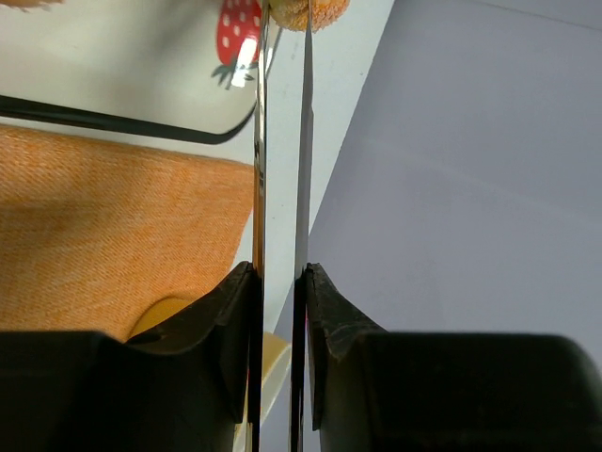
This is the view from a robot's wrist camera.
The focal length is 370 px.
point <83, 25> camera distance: 14.3 cm
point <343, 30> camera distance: 40.6 cm
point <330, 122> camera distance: 49.3 cm
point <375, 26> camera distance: 50.8 cm
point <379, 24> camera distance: 51.5 cm
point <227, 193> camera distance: 27.5 cm
